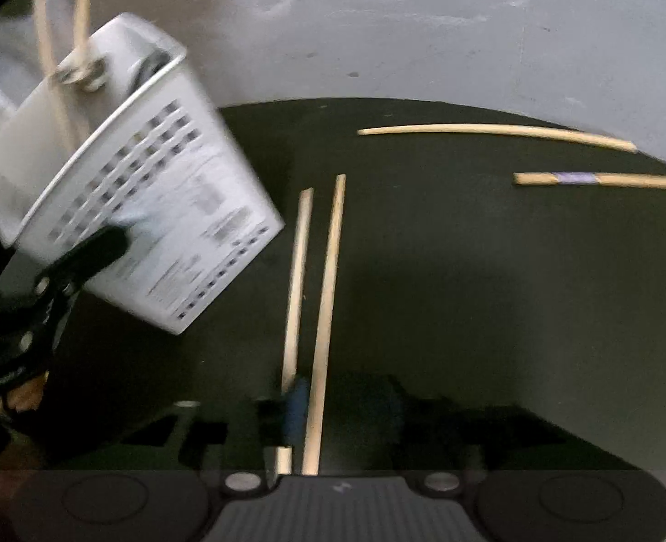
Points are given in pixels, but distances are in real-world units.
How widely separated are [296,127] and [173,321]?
0.200 metres

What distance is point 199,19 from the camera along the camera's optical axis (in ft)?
0.833

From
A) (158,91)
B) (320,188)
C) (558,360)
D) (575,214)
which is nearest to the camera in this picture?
(158,91)

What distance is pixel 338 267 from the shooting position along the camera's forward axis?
21.9 cm

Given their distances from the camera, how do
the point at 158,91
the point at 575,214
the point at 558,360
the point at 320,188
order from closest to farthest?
1. the point at 158,91
2. the point at 558,360
3. the point at 575,214
4. the point at 320,188

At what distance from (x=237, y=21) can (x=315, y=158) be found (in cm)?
16.6

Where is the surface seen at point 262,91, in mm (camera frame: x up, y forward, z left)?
(196, 331, 77)

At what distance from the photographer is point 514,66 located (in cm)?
21.0

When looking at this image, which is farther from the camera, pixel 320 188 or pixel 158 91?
pixel 320 188

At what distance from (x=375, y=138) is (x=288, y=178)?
0.256 feet

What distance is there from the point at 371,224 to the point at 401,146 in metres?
0.077

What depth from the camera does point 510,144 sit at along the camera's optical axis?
229 millimetres

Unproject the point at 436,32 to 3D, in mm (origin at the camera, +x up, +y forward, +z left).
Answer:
(190, 213, -78)

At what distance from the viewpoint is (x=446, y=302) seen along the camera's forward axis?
0.624ft

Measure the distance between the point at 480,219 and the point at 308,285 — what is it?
120 mm

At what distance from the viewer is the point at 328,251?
0.745 ft

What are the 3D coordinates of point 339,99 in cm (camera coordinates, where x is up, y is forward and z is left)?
(16.7, 30.5, -0.5)

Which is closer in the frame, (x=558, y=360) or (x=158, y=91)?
(x=158, y=91)

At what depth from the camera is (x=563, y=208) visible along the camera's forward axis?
194 millimetres

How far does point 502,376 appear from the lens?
0.163m

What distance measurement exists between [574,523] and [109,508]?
78 millimetres

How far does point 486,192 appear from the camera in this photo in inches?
8.47

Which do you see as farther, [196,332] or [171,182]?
[196,332]
